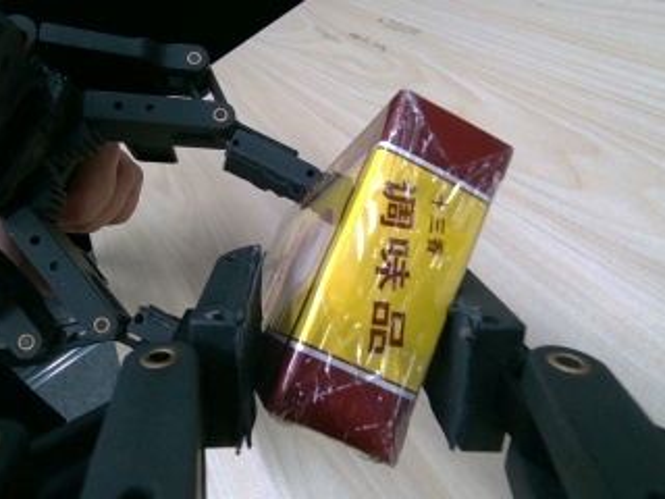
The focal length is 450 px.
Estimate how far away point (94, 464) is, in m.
0.049
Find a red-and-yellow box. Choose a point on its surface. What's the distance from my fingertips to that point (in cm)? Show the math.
Where the fingertips would meet: pixel (326, 275), depth ≈ 11.2 cm
Red-and-yellow box: pixel (373, 248), depth ≈ 7.7 cm
Forward = object depth − fingertip depth = 7.7 − 11.2 = -3.5 cm
Right of the fingertips ≈ 0.5 cm
Down from the fingertips ≈ -0.7 cm
Distance = √(forward² + right² + down²) = √((-3.5)² + 0.5² + (-0.7)²) = 3.6 cm
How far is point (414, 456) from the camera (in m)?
0.165
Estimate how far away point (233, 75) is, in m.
0.416
